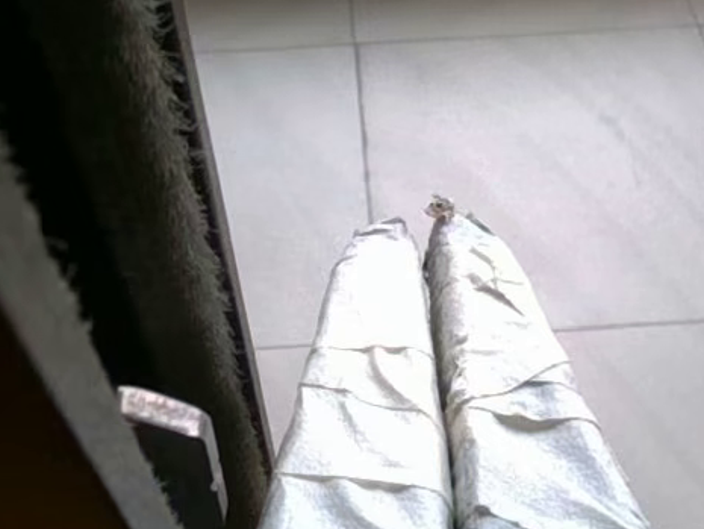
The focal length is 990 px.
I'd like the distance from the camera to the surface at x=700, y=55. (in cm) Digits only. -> 163.2
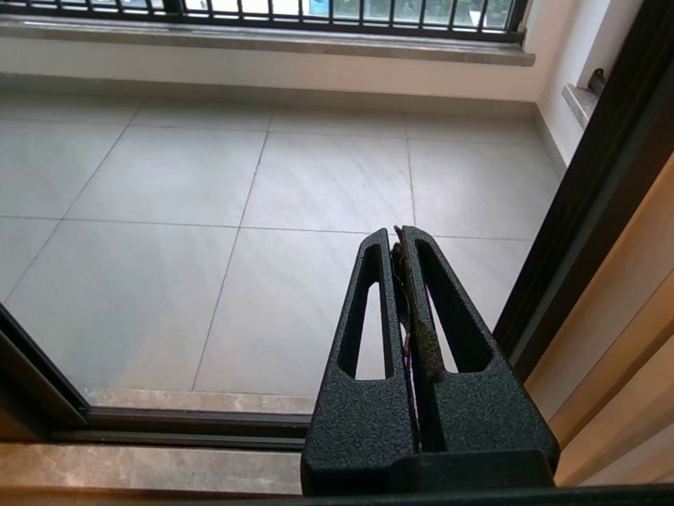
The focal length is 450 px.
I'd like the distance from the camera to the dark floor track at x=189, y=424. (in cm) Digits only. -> 104.8
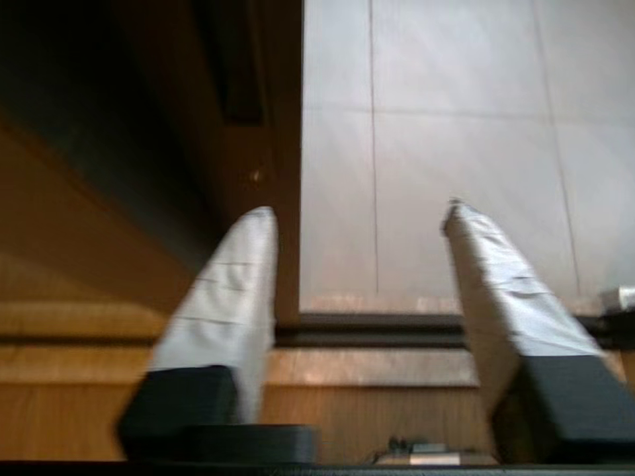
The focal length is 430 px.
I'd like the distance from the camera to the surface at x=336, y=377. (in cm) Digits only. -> 111.5
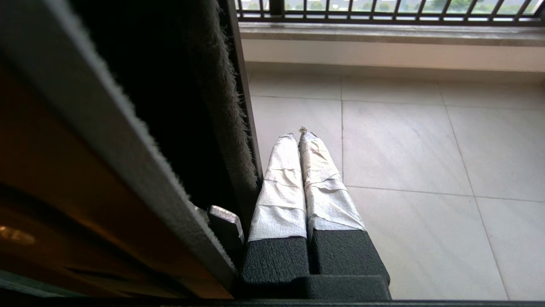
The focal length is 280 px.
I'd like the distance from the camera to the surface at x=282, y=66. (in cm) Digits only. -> 173.4
